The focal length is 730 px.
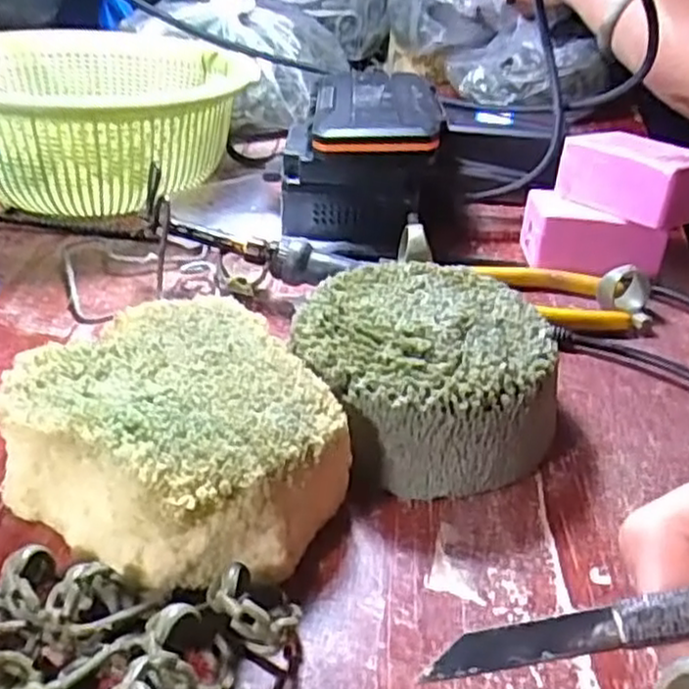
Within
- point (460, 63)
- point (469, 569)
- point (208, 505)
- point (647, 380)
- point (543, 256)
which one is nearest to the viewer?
point (208, 505)

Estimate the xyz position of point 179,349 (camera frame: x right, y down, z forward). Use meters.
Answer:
(-0.060, 0.002, 0.266)

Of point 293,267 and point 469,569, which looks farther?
point 293,267

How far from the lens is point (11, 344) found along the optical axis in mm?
338

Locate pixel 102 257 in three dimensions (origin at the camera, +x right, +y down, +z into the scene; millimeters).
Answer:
(-133, -47, 401)

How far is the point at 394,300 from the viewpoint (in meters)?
0.293

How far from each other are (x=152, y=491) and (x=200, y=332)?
76 millimetres

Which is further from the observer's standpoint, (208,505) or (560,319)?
(560,319)

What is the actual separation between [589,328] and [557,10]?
374mm

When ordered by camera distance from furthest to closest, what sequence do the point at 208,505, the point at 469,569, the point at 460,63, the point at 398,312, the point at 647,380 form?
the point at 460,63 → the point at 647,380 → the point at 398,312 → the point at 469,569 → the point at 208,505

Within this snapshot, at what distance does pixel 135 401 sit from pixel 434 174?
0.800 ft

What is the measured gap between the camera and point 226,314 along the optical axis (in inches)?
11.26

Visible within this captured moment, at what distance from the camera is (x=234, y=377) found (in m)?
0.255

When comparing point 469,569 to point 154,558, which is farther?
point 469,569

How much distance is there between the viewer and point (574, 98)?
0.621 metres

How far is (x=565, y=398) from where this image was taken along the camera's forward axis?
0.318 m

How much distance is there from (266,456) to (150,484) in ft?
0.116

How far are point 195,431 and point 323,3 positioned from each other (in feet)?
1.823

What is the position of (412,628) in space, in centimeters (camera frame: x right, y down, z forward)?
(2.1, 8.6, 22.2)

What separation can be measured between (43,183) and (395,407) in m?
0.258

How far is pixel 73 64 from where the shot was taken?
20.23 inches

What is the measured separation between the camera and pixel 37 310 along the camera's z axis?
0.362 m

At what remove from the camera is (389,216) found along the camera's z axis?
417mm
